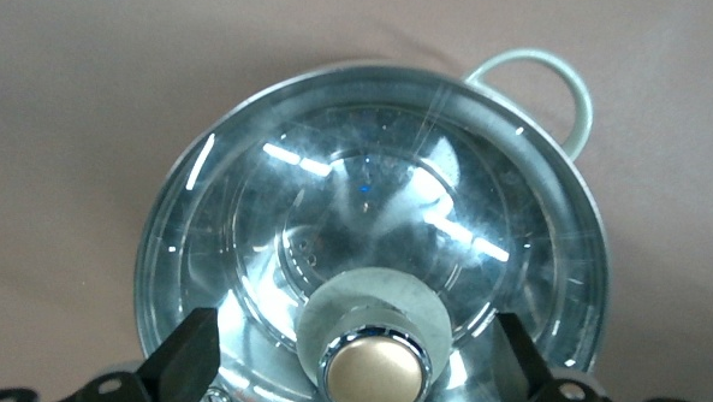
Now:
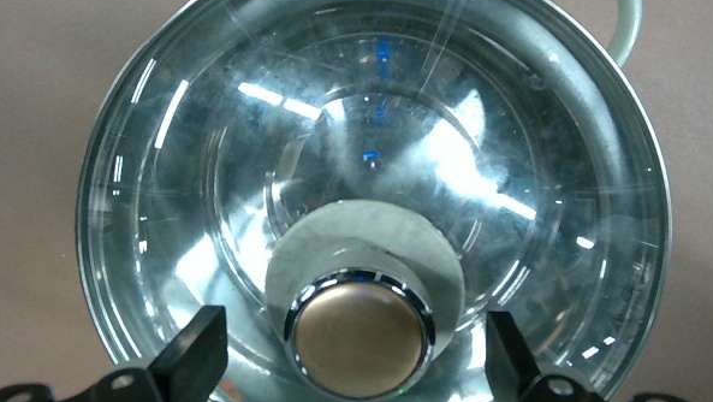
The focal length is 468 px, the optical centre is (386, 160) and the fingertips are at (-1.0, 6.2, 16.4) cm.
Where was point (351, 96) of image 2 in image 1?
[354, 157]
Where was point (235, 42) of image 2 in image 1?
[270, 128]
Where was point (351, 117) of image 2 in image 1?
[354, 174]
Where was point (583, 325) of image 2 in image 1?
[548, 350]
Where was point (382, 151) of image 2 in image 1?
[379, 203]
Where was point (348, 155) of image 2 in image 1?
[350, 207]
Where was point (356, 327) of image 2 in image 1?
[373, 369]
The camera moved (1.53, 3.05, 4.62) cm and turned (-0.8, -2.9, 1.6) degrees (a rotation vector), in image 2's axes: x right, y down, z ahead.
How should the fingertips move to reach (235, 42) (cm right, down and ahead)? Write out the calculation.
In image 1: (270, 128)
Lens distortion: small
Corrected for the turn = (270, 128) rotated by (0.8, 2.9, -1.6) degrees = (294, 125)
Disparity in y = 125 − 42 = 83 px
Pixels from centre = 125 − 160 = -35 px
Depth = (focal length × move down − pixels from centre × move ahead) / disparity = (468 × 3.05 − (-35) × 4.62) / 83 = (1427.4 − (-161.7)) / 83 = 1589.1 / 83 = 19.1 cm
Right of the camera = (x − centre x) × depth / focal length = (235 − 386) × 19.1 / 468 = -6.2 cm
Down from the camera = (y − centre y) × depth / focal length = (42 − 160) × 19.1 / 468 = -4.8 cm
Offset = (right, down, depth) − fingertips = (-6.2, -4.8, 19.1) − (-1.0, 6.2, 16.4) = (-5.2, -11.0, 2.7) cm
Between the fingers? no
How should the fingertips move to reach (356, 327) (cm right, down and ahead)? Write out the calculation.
In image 1: (373, 369)
Lens distortion: small
Corrected for the turn = (373, 369) rotated by (0.8, 2.9, -1.6) degrees = (402, 361)
Disparity in x = 402 − 356 = 46 px
Pixels from centre = 402 − 386 = 16 px
Depth = (focal length × move right − pixels from centre × move ahead) / disparity = (468 × 1.53 − 16 × 4.62) / 46 = (716.04 − 73.92) / 46 = 642.12 / 46 = 14.0 cm
Right of the camera = (x − centre x) × depth / focal length = (356 − 386) × 14.0 / 468 = -0.9 cm
Down from the camera = (y − centre y) × depth / focal length = (327 − 160) × 14.0 / 468 = 5.0 cm
Offset = (right, down, depth) − fingertips = (-0.9, 5.0, 14.0) − (-1.0, 6.2, 16.4) = (0.1, -1.2, -2.4) cm
Between the fingers? maybe
